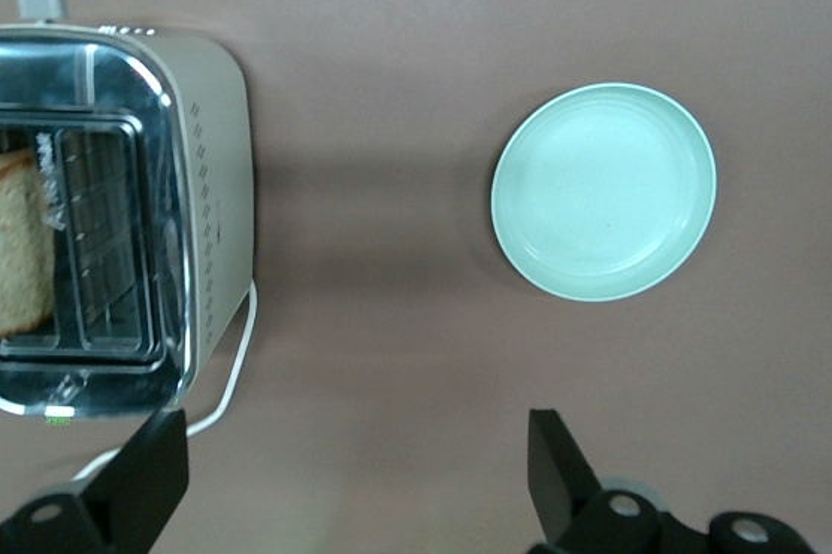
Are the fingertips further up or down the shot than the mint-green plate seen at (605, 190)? Down.
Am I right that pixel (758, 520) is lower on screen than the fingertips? Yes.
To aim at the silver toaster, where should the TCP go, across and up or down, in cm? Left by 11.7 centimeters and up by 5.6 centimeters.
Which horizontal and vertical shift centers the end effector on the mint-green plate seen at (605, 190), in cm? Right by 19.9 centimeters and up by 4.1 centimeters.
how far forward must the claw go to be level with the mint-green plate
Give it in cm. 36.7 centimeters.
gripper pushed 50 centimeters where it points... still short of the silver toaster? No.
